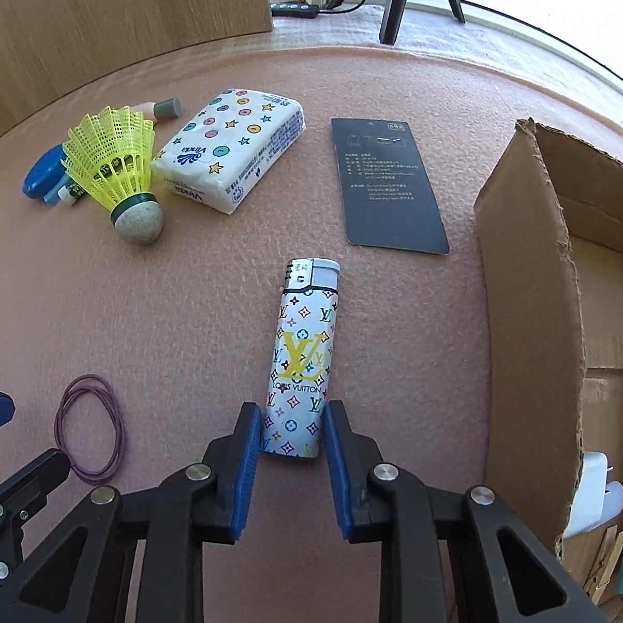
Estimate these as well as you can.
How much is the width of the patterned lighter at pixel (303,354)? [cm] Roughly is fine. Looks like 2 cm.
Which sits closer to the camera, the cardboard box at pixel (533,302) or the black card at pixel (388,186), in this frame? Looks like the cardboard box.
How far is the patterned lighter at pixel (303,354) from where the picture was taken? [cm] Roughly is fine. I'd say 12 cm.
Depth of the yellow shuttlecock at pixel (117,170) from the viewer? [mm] Around 134 mm.
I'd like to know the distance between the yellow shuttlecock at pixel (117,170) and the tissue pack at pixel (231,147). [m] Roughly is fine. approx 0.06 m
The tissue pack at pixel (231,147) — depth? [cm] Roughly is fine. Its depth is about 13 cm.
